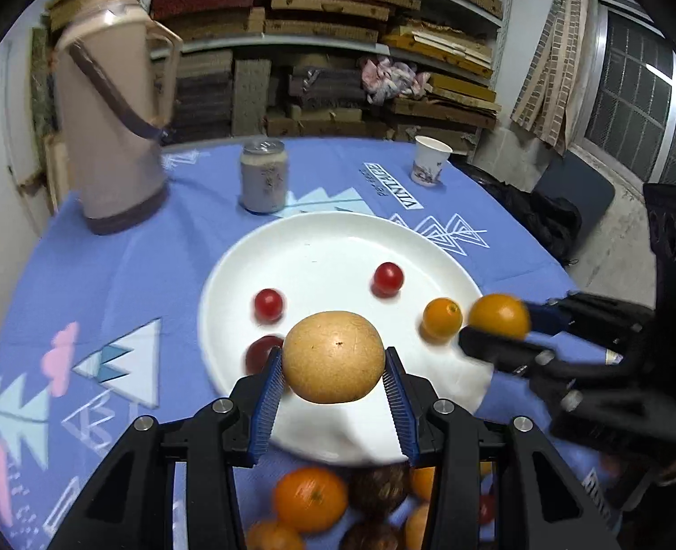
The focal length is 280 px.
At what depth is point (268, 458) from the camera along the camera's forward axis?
0.157 metres

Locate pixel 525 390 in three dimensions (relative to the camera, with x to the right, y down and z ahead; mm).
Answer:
(191, 115, 214)

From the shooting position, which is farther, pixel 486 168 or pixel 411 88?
pixel 486 168

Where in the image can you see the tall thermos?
(114, 127)

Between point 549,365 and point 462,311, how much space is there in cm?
17.4

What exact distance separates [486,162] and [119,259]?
1921 millimetres

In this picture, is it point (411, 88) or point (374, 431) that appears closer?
point (374, 431)

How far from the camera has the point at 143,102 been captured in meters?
0.239

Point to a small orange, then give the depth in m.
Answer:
[442, 318], 0.219 m

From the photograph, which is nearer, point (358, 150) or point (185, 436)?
point (185, 436)

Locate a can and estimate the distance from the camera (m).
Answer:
[264,177], 0.319 m

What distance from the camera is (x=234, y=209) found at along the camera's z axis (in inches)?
14.06

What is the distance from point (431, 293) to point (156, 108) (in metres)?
0.439

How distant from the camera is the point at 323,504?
0.113 metres

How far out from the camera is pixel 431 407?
0.248ft

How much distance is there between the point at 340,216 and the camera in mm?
311

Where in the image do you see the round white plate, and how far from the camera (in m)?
(333, 248), 0.306 m

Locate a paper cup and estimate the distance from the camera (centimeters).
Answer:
(428,161), 45.6 centimeters

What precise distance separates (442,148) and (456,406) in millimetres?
507

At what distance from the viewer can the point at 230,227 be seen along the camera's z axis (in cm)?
32.8

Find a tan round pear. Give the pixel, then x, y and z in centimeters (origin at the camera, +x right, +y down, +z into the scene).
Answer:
[333, 358], at (-0.2, 3.1, 10.0)

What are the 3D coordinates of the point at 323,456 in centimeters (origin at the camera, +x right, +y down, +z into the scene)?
(-0.8, 10.5, 13.5)

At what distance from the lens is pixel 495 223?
1.426 ft
